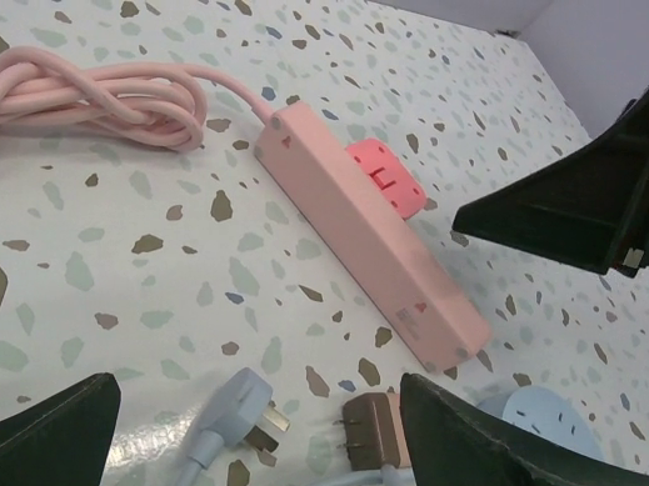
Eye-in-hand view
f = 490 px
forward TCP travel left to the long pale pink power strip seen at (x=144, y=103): 17.5cm
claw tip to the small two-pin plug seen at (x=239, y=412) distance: 8.2cm
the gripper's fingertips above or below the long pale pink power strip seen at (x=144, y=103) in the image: below
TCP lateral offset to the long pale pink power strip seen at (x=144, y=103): left by 6.6cm
